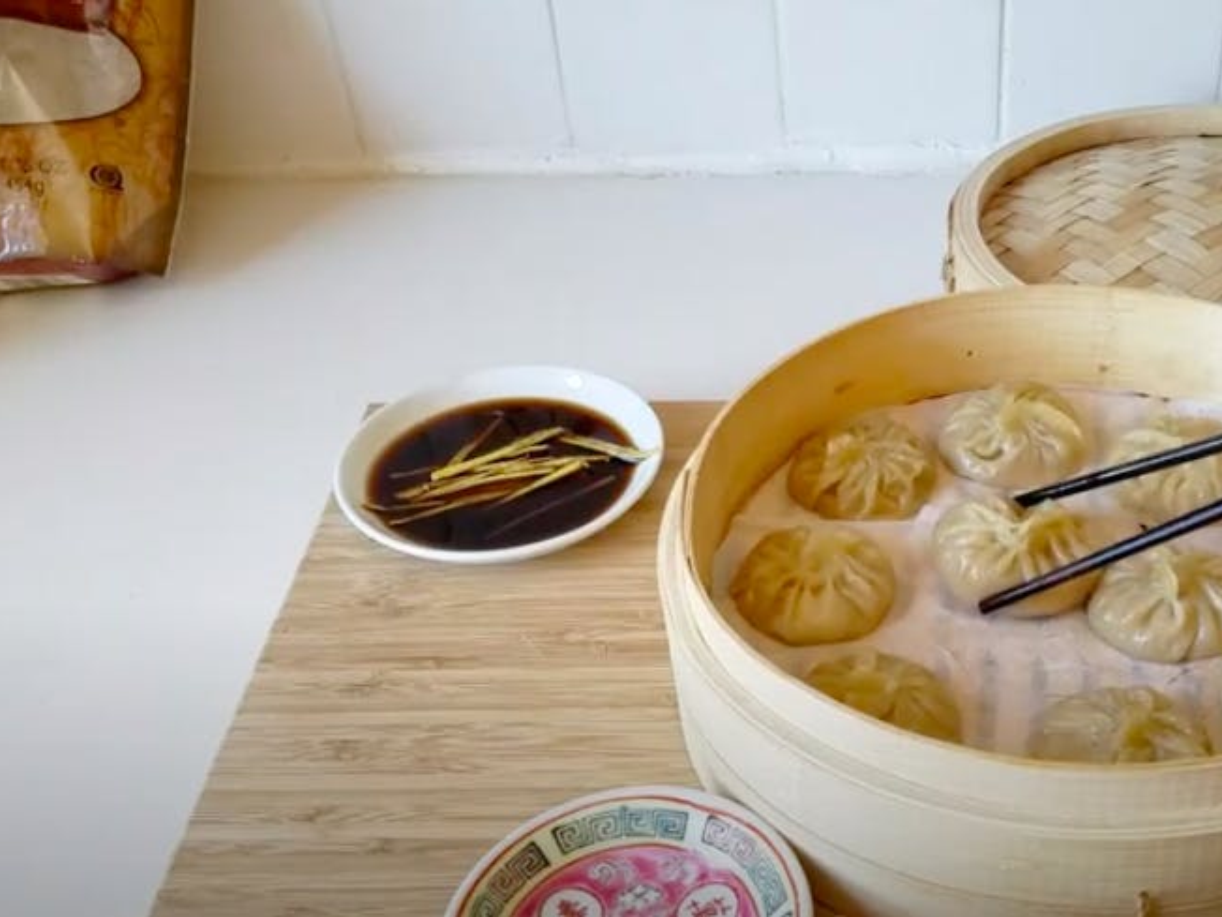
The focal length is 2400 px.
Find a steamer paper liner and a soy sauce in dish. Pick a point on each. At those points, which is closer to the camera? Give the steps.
Steamer paper liner: at (1050, 646), depth: about 74.8 cm
Soy sauce in dish: at (501, 475), depth: about 85.2 cm
Depths: 74.8 < 85.2
Closer: steamer paper liner
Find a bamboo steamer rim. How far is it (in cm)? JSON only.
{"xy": [953, 751], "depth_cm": 64.8}
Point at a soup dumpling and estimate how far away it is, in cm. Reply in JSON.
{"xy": [1117, 728], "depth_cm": 69.6}
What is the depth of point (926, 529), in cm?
79.0
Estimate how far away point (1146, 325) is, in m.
0.809
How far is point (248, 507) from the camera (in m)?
0.907
